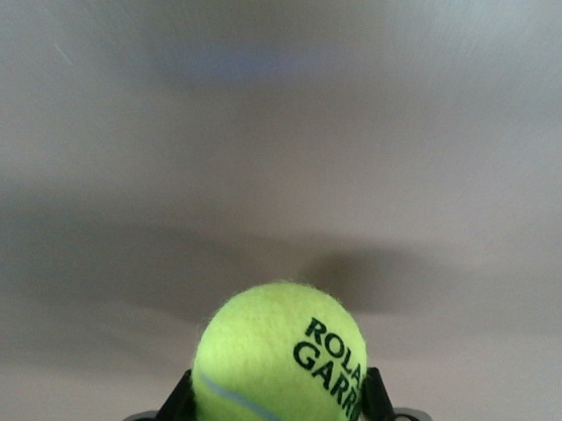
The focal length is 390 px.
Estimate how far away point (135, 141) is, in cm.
16.0
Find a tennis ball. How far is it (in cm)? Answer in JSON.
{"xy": [279, 368], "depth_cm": 12.7}
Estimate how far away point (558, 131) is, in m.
0.15
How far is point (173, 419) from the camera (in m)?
0.12
